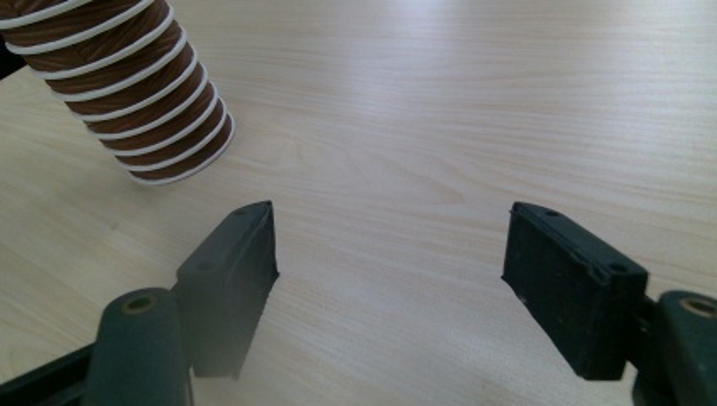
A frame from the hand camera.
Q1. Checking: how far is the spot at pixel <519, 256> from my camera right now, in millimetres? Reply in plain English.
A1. The depth of the spot at pixel <519, 256> is 96 mm.

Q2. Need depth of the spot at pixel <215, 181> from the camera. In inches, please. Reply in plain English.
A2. The distance from the camera to the spot at pixel <215, 181> is 9.9 in.

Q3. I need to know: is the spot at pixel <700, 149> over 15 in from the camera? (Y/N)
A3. N

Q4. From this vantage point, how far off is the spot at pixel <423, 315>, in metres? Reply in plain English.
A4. The spot at pixel <423, 315> is at a depth of 0.162 m.

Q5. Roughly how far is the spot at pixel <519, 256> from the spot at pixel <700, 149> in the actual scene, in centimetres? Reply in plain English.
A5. As the crow flies, the spot at pixel <519, 256> to the spot at pixel <700, 149> is 16.7 cm.

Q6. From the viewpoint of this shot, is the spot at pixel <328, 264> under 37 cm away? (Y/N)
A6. Y

